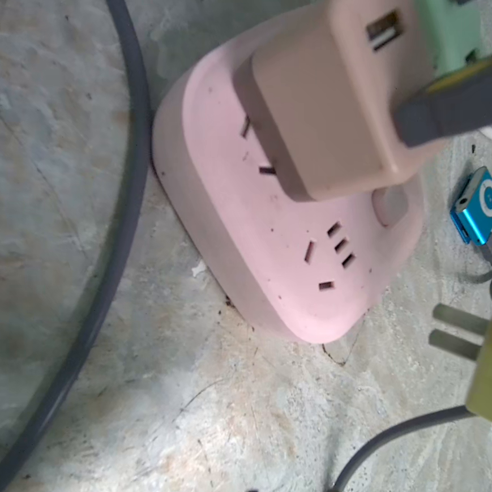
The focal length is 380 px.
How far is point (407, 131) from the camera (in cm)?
8.4
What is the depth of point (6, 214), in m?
0.103
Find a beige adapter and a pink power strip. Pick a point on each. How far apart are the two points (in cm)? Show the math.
Beige adapter: at (319, 85), depth ≈ 8.7 cm
Pink power strip: at (304, 262), depth ≈ 12.8 cm
Gap in the image plane ≈ 3.5 cm
Depth gap = 12.8 - 8.7 = 4.1 cm
Total distance = √(gap in the image plane² + depth gap²) = √(3.5² + 4.1²) = 5.4 cm
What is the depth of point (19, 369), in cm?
10.5
